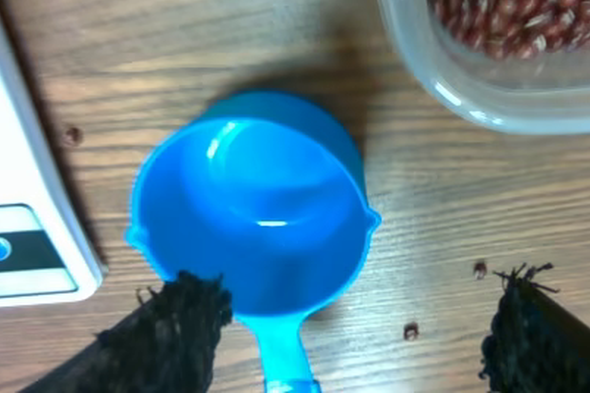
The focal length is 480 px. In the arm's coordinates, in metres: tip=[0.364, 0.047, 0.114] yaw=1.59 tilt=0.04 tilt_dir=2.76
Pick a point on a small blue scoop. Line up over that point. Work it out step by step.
Small blue scoop: pixel (251, 211)
Going straight down, the gripper lands at: (360, 102)
Offset right in the image ≈ -0.049 m
Offset up in the image ≈ -0.051 m
Image right, in the arm's axes = (cos(yaw), sin(yaw)) = (cos(1.59), sin(1.59)) = (-0.019, 1.000)
Image up, in the arm's axes = (-sin(yaw), cos(yaw)) = (-1.000, -0.019)
Move = offset right × image right + offset up × image up = -0.049 × (-0.019, 1.000) + (-0.051) × (-1.000, -0.019) = (0.052, -0.048) m
Goal = tip + move = (0.364, 0.047) + (0.052, -0.048) = (0.416, -0.001) m
Length of the move = √(0.052² + (-0.048)²) = 0.071 m
Already lined up (within 0.02 m)? 0.071 ≥ 0.02, so no
